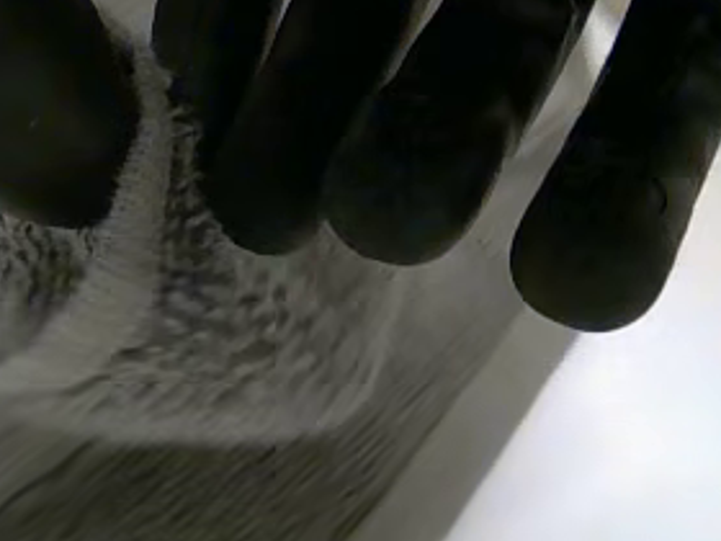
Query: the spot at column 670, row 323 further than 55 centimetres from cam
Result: no
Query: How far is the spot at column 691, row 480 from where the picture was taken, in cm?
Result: 31.8
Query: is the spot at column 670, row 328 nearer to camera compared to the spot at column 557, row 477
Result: no
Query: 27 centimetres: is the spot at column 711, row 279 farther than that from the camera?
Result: yes
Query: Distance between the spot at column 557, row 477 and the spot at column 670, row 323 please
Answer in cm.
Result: 11.9
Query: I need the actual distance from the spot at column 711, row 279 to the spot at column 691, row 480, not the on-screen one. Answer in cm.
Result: 13.1
